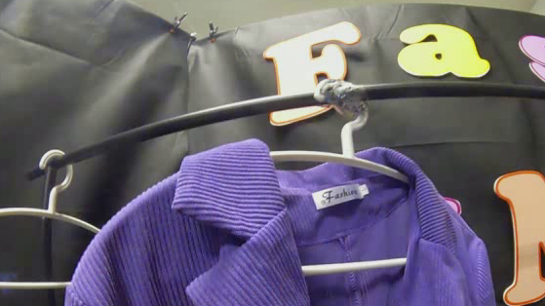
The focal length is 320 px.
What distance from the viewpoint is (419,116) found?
599 millimetres

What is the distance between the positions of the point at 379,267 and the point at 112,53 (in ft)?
2.500

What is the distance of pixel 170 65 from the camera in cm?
82.5

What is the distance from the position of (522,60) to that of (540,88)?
0.525 metres

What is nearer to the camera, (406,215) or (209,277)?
(209,277)

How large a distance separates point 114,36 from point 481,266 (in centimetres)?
88.7

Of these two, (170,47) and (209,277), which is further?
(170,47)

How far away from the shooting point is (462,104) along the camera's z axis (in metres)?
0.578

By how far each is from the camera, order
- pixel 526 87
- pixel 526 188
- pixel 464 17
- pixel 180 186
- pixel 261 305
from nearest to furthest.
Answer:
pixel 261 305 → pixel 180 186 → pixel 526 87 → pixel 526 188 → pixel 464 17

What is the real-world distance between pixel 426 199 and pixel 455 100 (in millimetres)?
475

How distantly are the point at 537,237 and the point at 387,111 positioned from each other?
418 millimetres

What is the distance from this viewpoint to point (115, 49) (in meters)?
0.668

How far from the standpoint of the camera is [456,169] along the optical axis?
52.6 cm

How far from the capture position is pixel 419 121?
0.594m

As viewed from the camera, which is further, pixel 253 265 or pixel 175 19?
pixel 175 19

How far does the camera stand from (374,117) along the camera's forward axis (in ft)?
2.081

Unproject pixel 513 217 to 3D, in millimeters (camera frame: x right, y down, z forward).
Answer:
(431, 106, 430)

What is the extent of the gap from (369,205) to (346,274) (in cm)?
7.0

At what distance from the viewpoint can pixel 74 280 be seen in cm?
12.2

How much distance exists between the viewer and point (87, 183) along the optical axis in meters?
0.521

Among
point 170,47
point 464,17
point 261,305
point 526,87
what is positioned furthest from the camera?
point 170,47

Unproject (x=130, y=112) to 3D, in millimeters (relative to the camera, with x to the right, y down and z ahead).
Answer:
(-320, -121, 656)

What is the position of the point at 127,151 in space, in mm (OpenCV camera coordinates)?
(-310, -22, 623)
